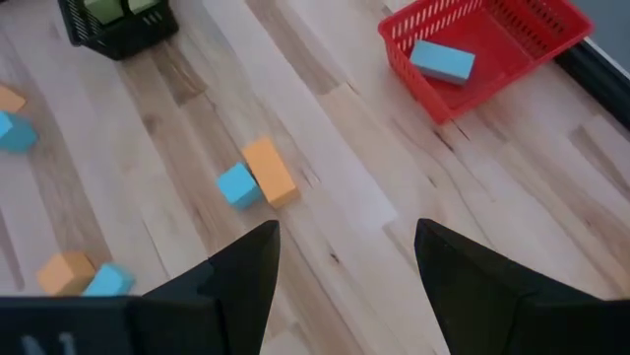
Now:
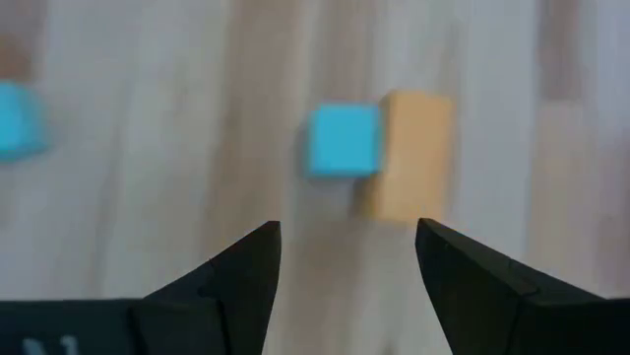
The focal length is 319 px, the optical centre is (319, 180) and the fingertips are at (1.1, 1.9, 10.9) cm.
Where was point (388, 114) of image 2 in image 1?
[246, 161]
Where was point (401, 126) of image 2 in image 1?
[252, 162]
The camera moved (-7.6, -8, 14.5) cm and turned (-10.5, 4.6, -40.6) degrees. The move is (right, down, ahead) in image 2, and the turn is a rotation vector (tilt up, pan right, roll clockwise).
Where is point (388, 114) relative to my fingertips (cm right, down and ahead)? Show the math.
In image 1: (246, 161)
Lens distortion: small
With the camera's turn undone = (246, 161) rotated by (10.5, -4.6, 40.6) degrees = (270, 50)
Shift in x = 270 - 388 = -118 px
Pixels from centre = 270 - 319 = -49 px
Depth = (focal length * move right - pixels from centre * move ahead) / shift = (319 * (-7.6) - (-49) * 14.5) / (-118) = (-2424.4 - (-710.5)) / (-118) = -1713.9 / (-118) = 14.5 cm
Right of the camera = (x - centre x) * depth / focal length = (388 - 319) * 14.5 / 319 = 3.1 cm
Down from the camera = (y - centre y) * depth / focal length = (114 - 180) * 14.5 / 319 = -3.0 cm
From the fingertips = (right, down, depth) - fingertips = (3.1, -3.0, 14.5) - (1.1, 1.9, 10.9) = (2.0, -4.9, 3.6) cm
Is that point where the fingertips would close? no
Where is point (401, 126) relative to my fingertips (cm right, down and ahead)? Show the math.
In image 1: (252, 162)
Lens distortion: small
With the camera's turn undone = (252, 162) rotated by (10.5, -4.6, 40.6) degrees = (274, 55)
Shift in x = 274 - 401 = -127 px
Pixels from centre = 274 - 319 = -45 px
Depth = (focal length * move right - pixels from centre * move ahead) / shift = (319 * (-7.6) - (-45) * 14.5) / (-127) = (-2424.4 - (-652.5)) / (-127) = -1771.9 / (-127) = 14.0 cm
Right of the camera = (x - centre x) * depth / focal length = (401 - 319) * 14.0 / 319 = 3.6 cm
Down from the camera = (y - centre y) * depth / focal length = (126 - 180) * 14.0 / 319 = -2.4 cm
From the fingertips = (right, down, depth) - fingertips = (3.6, -2.4, 14.0) - (1.1, 1.9, 10.9) = (2.5, -4.3, 3.1) cm
Is that point where the fingertips would close? no
